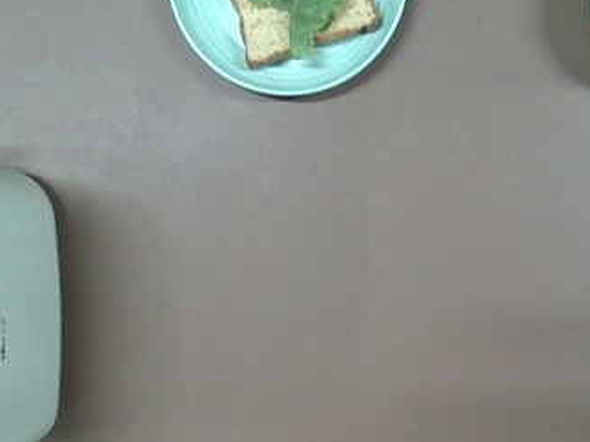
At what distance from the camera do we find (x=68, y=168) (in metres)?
0.65

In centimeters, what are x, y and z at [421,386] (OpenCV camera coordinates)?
(11.5, 15.1, 62.5)

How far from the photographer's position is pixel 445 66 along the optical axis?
61.9cm

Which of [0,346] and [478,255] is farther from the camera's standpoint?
[478,255]

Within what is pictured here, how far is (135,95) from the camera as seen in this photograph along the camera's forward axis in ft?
2.11

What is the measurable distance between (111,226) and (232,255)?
4.35 inches

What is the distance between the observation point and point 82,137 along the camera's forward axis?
2.127 ft

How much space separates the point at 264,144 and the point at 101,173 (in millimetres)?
148

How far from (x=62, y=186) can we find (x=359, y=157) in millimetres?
265

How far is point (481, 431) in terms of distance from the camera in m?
0.62

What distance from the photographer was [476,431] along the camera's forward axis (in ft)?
2.04

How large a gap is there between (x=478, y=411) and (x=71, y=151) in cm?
43.2

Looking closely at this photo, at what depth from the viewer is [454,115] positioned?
61.8 centimetres

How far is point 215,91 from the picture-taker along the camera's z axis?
637 millimetres

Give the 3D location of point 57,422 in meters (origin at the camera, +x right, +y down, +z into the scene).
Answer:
(-0.221, 0.189, 0.657)

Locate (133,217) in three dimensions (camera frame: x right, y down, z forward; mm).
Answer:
(-142, -2, 646)

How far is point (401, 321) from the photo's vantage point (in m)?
0.62

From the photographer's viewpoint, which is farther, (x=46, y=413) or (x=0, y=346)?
(x=46, y=413)

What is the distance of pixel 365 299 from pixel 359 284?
0.01 metres

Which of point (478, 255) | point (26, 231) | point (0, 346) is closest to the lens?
point (0, 346)

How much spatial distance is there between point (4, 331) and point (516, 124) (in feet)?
1.47

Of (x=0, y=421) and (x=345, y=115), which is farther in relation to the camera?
(x=345, y=115)

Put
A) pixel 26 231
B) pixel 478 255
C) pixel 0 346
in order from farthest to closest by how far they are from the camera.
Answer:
pixel 478 255, pixel 26 231, pixel 0 346
